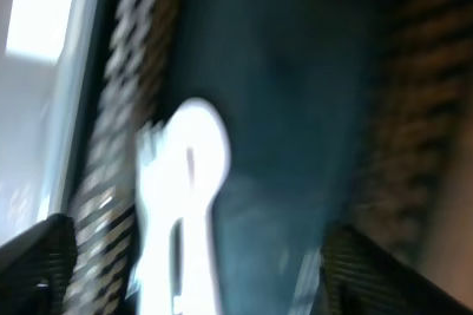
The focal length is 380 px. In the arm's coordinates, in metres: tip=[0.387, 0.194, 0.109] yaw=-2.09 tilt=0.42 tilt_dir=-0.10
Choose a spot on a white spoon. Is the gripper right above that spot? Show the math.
White spoon: pixel (196, 132)
Spot straight below the gripper: (236, 159)
Offset right in the image ≈ -0.022 m
Offset up in the image ≈ 0.014 m
Image right, in the arm's axes = (cos(yaw), sin(yaw)) = (cos(-2.09), sin(-2.09)) = (-0.496, -0.868)
Image up, in the arm's axes = (-sin(yaw), cos(yaw)) = (0.868, -0.496)
Move = offset right × image right + offset up × image up = -0.022 × (-0.496, -0.868) + 0.014 × (0.868, -0.496) = (0.023, 0.012) m
Target = tip + move = (0.387, 0.194) + (0.023, 0.012) = (0.410, 0.206) m
Length of the move = √(0.023² + 0.012²) = 0.026 m
Lined up (within 0.02 m)? 0.026 ≥ 0.02, so no
